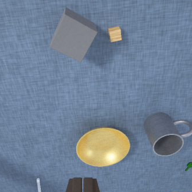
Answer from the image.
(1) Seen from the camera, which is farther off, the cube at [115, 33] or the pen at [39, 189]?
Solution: the pen
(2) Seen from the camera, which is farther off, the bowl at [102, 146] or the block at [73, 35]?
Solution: the bowl
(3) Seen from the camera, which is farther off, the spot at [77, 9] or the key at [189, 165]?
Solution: the key at [189, 165]
